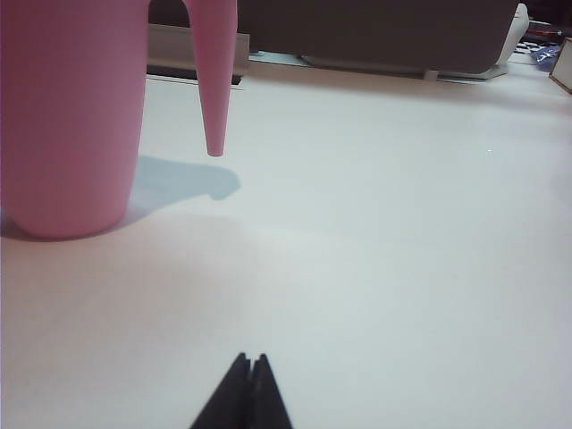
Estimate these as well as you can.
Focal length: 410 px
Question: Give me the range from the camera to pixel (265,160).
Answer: 0.447 metres from the camera.

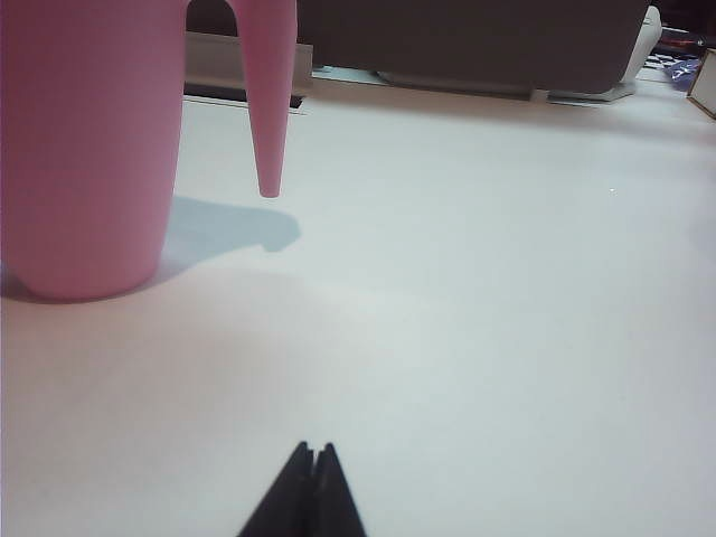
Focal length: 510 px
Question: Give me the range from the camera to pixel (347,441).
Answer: 0.251 metres from the camera.

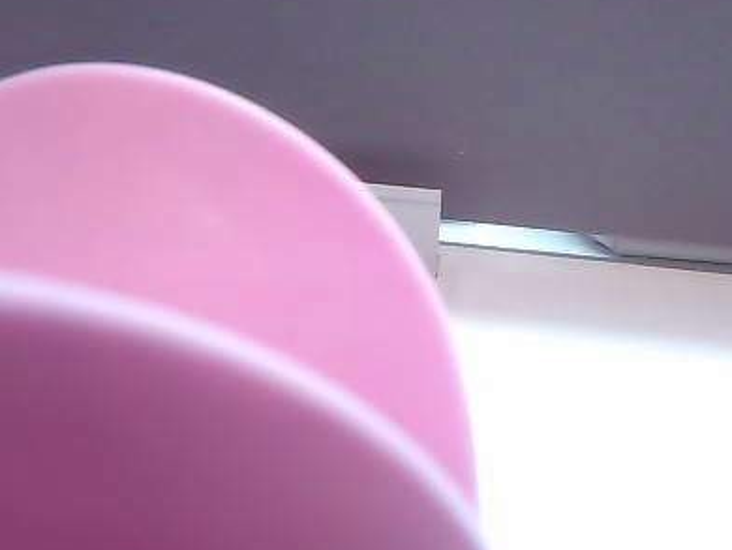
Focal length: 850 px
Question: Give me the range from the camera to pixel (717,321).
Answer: 0.477 metres from the camera.

